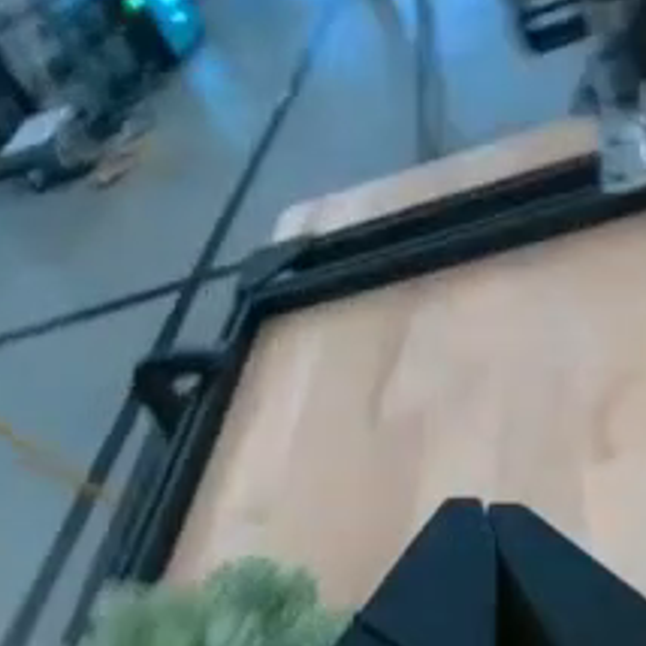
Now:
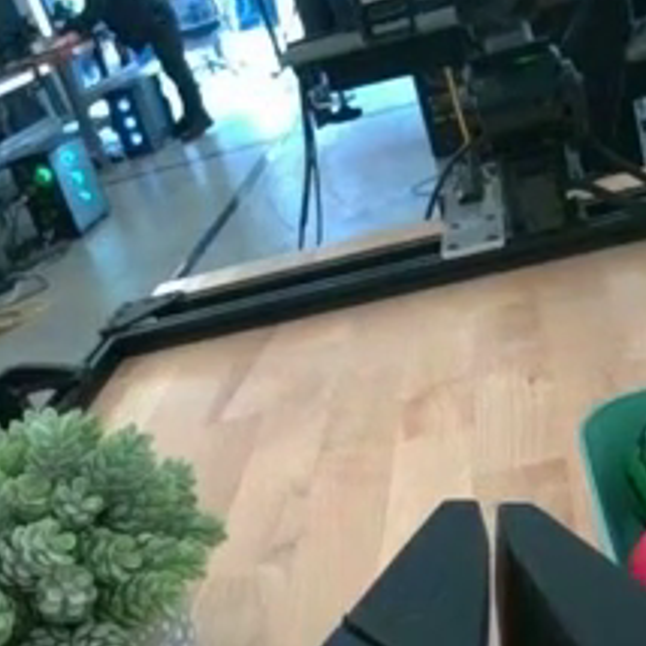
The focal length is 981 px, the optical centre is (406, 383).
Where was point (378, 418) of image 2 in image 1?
[559, 428]
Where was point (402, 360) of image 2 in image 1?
[576, 340]
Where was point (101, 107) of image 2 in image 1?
out of view
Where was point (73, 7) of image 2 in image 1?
out of view
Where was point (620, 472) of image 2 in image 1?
out of view
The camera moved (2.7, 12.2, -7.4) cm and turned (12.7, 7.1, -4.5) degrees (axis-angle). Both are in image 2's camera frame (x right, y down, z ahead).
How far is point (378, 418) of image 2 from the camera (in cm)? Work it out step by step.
Match in image 1: (559, 428)
Lens distortion: small
Without the rotation = (559, 428) rotated by (-12.7, -7.1, 4.5) degrees = (426, 658)
Disparity in y = 658 - 418 = 240 px
Pixels from centre = 658 - 383 = 275 px
Depth = (focal length × move down - pixels from centre × move ahead) / disparity = (981 × 12.2 - 275 × (-7.4)) / 240 = (11968.2 - (-2035)) / 240 = 14003.2 / 240 = 58.3 cm
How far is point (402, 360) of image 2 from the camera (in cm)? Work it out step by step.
Match in image 1: (576, 340)
Lens distortion: small
Without the rotation = (576, 340) rotated by (-12.7, -7.1, 4.5) degrees = (448, 567)
Disparity in y = 567 - 360 = 207 px
Pixels from centre = 567 - 383 = 184 px
Depth = (focal length × move down - pixels from centre × move ahead) / disparity = (981 × 12.2 - 184 × (-7.4)) / 207 = (11968.2 - (-1361.6)) / 207 = 13329.8 / 207 = 64.4 cm
